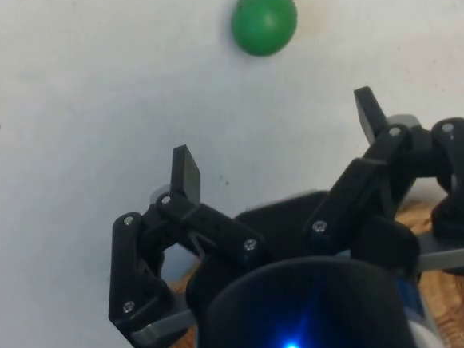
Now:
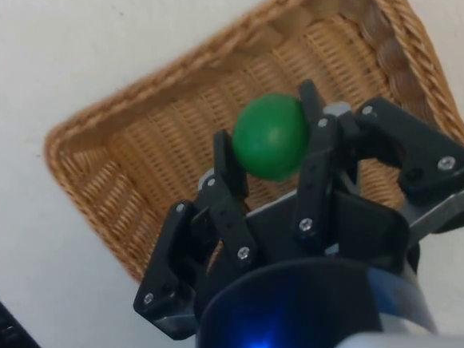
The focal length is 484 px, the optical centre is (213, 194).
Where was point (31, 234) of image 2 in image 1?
[81, 337]
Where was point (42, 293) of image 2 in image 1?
out of view
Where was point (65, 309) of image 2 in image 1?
out of view
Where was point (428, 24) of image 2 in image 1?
out of view
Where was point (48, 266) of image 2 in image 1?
out of view
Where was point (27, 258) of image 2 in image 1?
out of view
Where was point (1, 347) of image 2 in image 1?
out of view
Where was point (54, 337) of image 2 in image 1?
out of view
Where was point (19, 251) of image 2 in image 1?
out of view
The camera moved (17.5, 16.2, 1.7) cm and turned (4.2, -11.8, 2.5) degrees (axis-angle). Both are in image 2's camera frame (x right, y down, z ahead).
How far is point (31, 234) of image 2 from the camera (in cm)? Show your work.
Match in image 1: (81, 337)
Lens distortion: small
Corrected for the turn = (81, 337) rotated by (-4.2, 11.8, -2.5) degrees = (189, 375)
Parallax in x = 189 − 31 = 158 px
Pixels from centre = 189 − 213 = -24 px
Depth = (focal length × move right − pixels from centre × move ahead) ÷ parallax = (484 × 17.5 − (-24) × 1.7) ÷ 158 = (8470 − (-40.8)) ÷ 158 = 8510.8 ÷ 158 = 53.9 cm
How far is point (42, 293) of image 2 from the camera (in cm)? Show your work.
Match in image 1: out of view, so can't triangulate
Depth ≈ 58.7 cm
